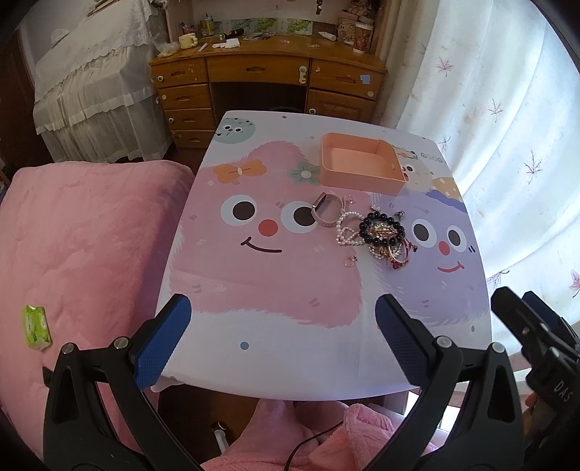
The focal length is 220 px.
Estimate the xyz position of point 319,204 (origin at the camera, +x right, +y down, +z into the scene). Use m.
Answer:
(0.064, -0.043, 0.408)

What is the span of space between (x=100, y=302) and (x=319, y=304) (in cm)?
55.9

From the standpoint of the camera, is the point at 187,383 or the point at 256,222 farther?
the point at 256,222

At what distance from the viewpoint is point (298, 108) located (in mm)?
1330

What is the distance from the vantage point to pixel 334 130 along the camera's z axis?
1.807 feet

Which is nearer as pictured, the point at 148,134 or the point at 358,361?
the point at 358,361

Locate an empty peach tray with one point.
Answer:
(363,179)

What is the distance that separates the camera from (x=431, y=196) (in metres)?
0.455

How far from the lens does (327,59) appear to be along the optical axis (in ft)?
2.489

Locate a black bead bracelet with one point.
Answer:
(381, 229)

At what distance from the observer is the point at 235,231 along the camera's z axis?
391 millimetres

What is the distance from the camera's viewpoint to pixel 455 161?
0.485 meters

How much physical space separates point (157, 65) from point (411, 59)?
1.178m

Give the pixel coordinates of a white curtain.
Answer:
(508,127)

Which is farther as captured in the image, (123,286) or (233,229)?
(123,286)

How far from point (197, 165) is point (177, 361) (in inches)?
49.46

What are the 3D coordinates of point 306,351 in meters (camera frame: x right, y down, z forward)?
(0.033, 0.186, 0.295)

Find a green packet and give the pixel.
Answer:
(36,326)

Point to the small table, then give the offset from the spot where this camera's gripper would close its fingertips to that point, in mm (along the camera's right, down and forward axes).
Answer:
[290, 348], offset (9, 145, 167)

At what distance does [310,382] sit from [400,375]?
6.02 inches

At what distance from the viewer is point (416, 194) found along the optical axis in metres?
0.454

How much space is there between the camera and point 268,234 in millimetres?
389

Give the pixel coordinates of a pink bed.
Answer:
(80, 236)
